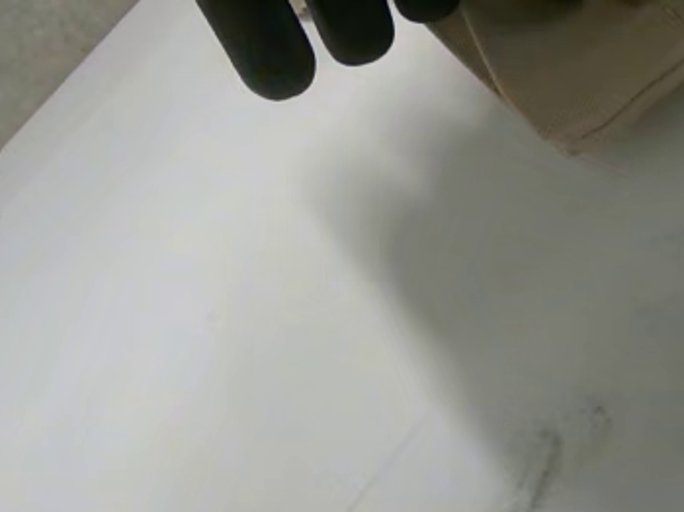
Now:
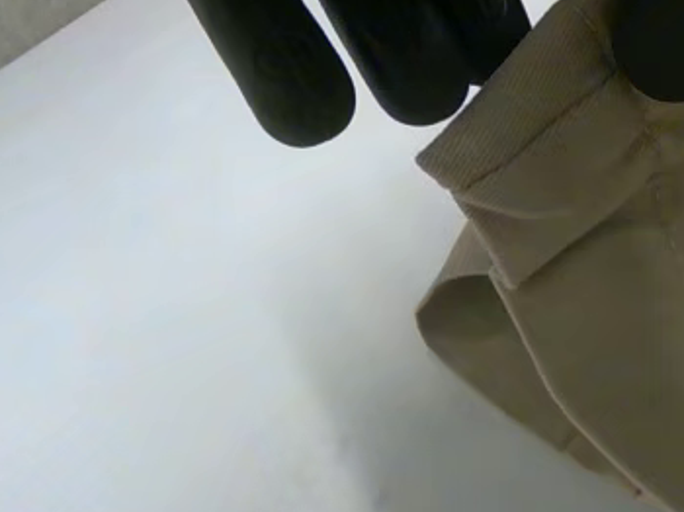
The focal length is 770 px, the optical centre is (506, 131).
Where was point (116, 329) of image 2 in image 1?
[275, 228]
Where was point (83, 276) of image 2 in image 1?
[217, 193]
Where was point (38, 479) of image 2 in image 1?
[221, 426]
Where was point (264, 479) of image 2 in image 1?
[573, 329]
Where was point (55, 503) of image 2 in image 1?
[253, 448]
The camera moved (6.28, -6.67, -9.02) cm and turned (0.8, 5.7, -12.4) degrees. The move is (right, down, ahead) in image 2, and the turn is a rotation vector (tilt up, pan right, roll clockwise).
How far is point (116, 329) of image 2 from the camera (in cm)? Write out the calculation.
Match in image 1: (275, 228)
Lens distortion: small
Without the rotation = (275, 228) rotated by (-0.8, -5.7, 12.4) degrees = (171, 180)
Disparity in y = 180 - 329 = -149 px
Pixels from centre = 180 - 131 = 49 px
Depth = (focal length * move down - pixels from centre * move ahead) / disparity = (770 * (-6.67) - 49 * (-9.02)) / (-149) = (-5135.9 - (-441.98)) / (-149) = -4693.92 / (-149) = 31.5 cm
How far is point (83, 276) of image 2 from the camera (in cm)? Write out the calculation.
Match in image 1: (217, 193)
Lens distortion: small
Without the rotation = (217, 193) rotated by (-0.8, -5.7, 12.4) degrees = (118, 132)
Disparity in y = 132 - 276 = -144 px
Pixels from centre = 132 - 131 = 1 px
Depth = (focal length * move down - pixels from centre * move ahead) / disparity = (770 * (-6.67) - 1 * (-9.02)) / (-144) = (-5135.9 - (-9.02)) / (-144) = -5126.88 / (-144) = 35.6 cm
